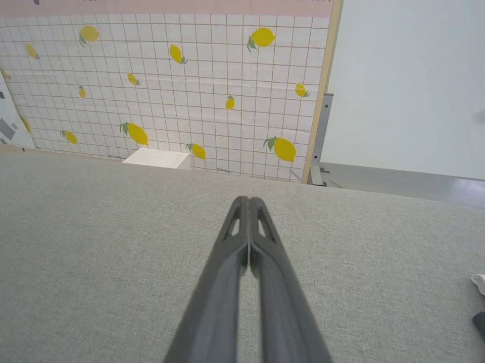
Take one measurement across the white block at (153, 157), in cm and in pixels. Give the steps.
Real span ~ 24.0 cm
Opposite edges: (131, 155), (190, 161)
Span in pixels = sqrt((190 - 131)**2 + (161 - 155)**2) = 59 px
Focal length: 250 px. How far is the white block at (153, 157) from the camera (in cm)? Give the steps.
Depth = focal length * real span / span in pixels = 250 * 24.0 / 59 = 101.7 cm
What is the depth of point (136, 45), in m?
0.827
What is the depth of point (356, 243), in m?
0.296
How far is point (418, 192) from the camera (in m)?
1.061
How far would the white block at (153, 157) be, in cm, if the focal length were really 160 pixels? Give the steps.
Depth = focal length * real span / span in pixels = 160 * 24.0 / 59 = 65.1 cm
